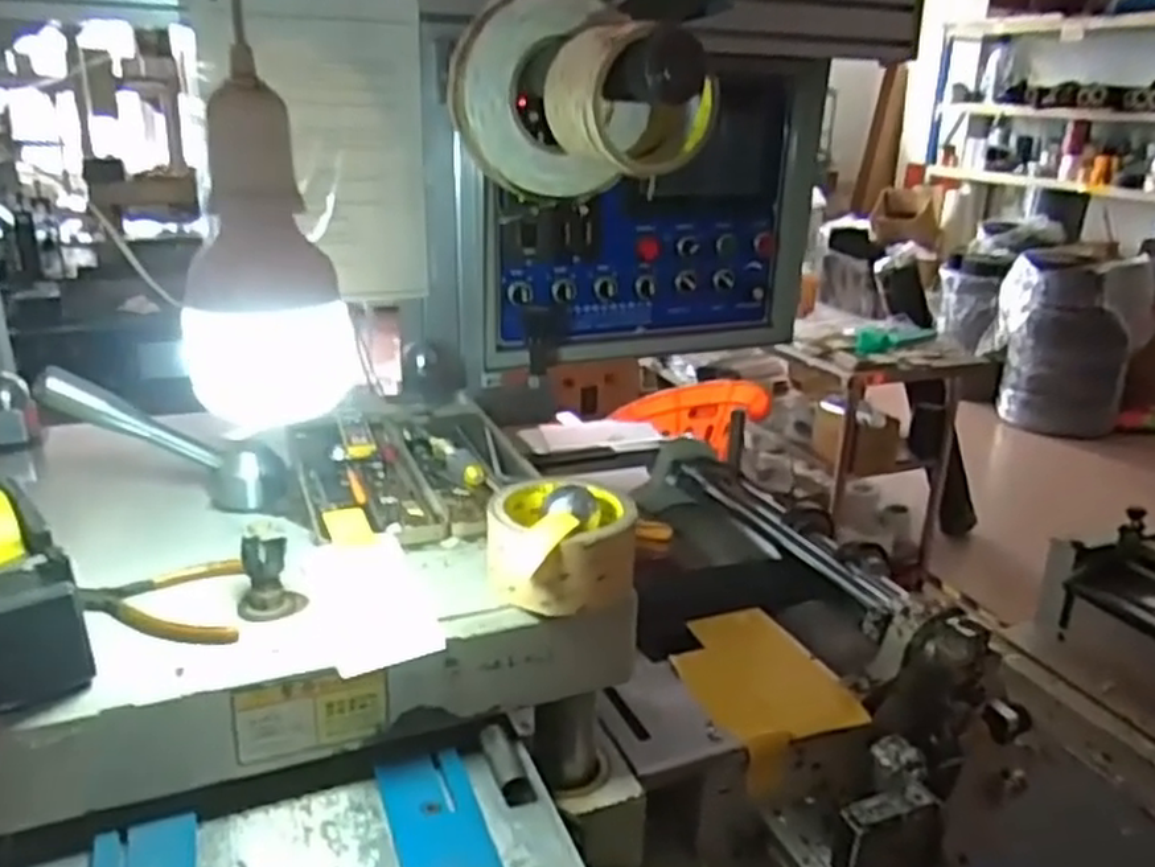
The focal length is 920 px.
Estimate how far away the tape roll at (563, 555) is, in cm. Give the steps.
Opposite edges: (486, 547), (635, 547)
Physical span ≈ 9.6 cm
Apparent span = 635 − 486 = 149 px
Distance from the camera = focal length × physical span ÷ apparent span = 920 × 9.6 ÷ 149 = 59.3 cm
